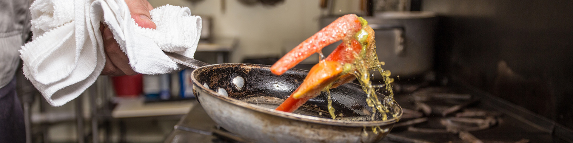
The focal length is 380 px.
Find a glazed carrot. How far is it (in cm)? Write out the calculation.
Location: (318, 42)
Endpoints: (270, 70), (358, 19)
Span in pixels = √((358 − 270)² + (70 − 19)²) = 102 px
True span ≈ 11.6 cm
Depth = focal length × true span ÷ span in pixels = 380 × 11.6 ÷ 102 = 43.2 cm
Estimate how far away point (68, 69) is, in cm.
56.3
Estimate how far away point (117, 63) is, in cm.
62.0
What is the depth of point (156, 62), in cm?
55.9
